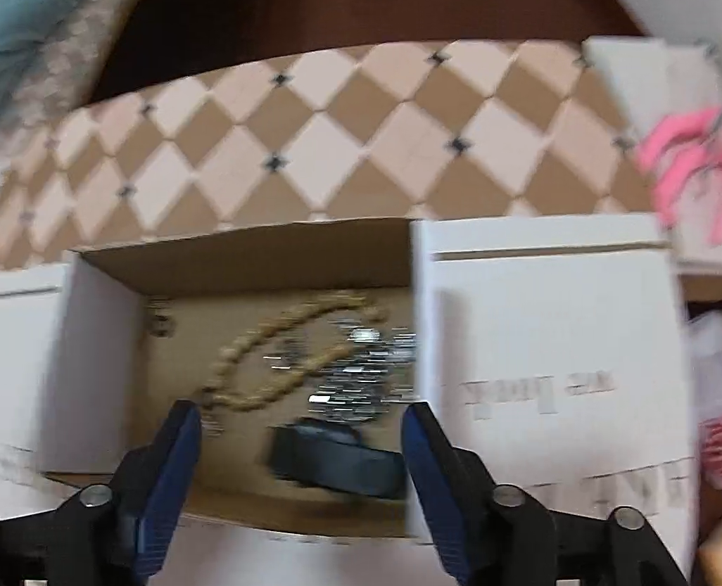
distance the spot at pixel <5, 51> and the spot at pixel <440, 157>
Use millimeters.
approx. 486mm
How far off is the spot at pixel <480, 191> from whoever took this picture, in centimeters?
approx. 24.8cm
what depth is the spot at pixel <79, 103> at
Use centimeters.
approx. 44.5cm
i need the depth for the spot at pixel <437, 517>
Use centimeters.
approx. 8.6cm
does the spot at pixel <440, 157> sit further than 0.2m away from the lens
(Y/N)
Y
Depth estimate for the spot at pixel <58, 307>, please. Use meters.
approx. 0.179m
